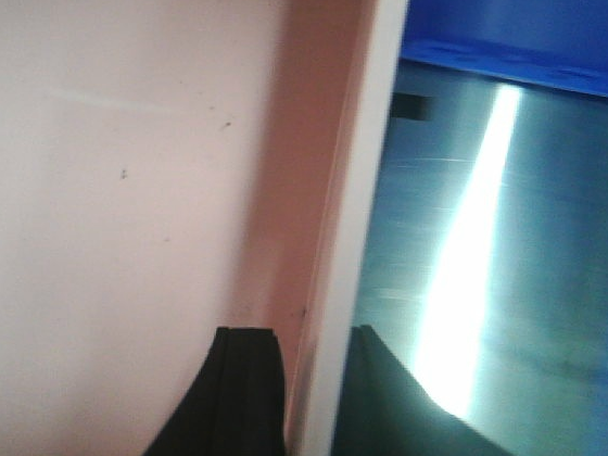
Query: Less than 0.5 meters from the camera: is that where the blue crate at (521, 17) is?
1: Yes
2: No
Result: 1
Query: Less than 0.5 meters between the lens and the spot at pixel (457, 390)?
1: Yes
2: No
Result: 1
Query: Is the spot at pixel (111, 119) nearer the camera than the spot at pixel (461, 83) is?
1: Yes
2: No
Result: 1
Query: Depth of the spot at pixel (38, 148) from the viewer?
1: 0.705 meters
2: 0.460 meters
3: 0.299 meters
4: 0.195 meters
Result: 4
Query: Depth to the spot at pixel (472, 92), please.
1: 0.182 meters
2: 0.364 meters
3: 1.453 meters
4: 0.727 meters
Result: 2
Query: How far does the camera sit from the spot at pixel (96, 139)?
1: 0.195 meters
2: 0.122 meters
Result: 1
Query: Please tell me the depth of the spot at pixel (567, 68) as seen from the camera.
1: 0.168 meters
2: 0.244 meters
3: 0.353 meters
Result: 3
